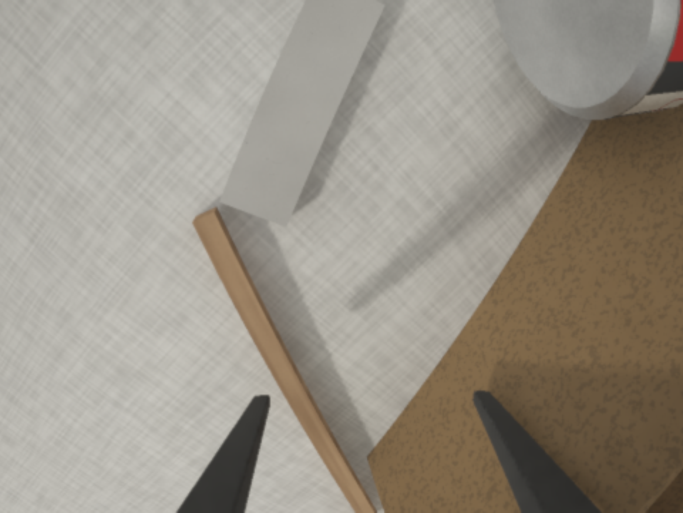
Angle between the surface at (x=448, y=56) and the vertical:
90 degrees
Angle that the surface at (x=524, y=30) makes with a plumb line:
0 degrees
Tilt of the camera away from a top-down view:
21 degrees
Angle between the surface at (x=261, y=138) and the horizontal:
0 degrees
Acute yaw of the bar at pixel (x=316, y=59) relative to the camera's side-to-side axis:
66 degrees
